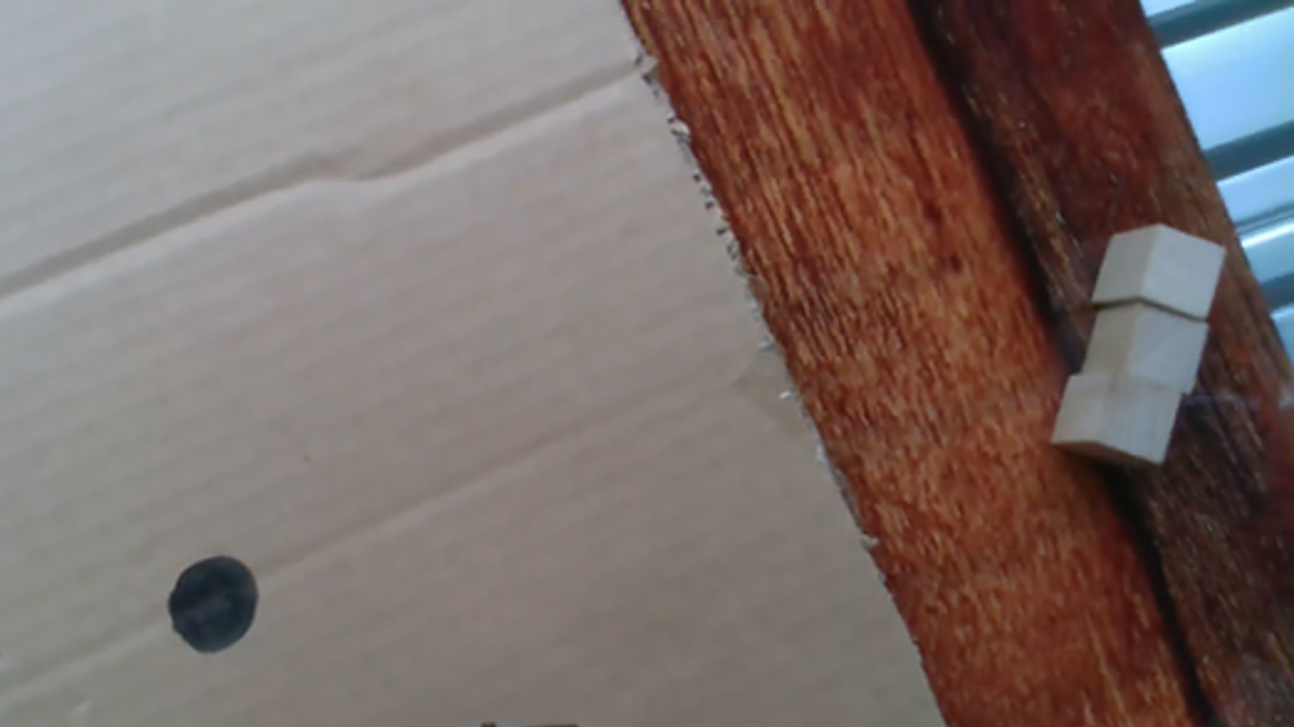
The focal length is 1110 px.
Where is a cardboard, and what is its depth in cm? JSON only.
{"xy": [263, 288], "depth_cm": 27.7}
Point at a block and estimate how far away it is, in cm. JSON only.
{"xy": [1159, 263], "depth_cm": 28.7}
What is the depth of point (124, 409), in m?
0.273
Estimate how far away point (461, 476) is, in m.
0.280
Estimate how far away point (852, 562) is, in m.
0.292
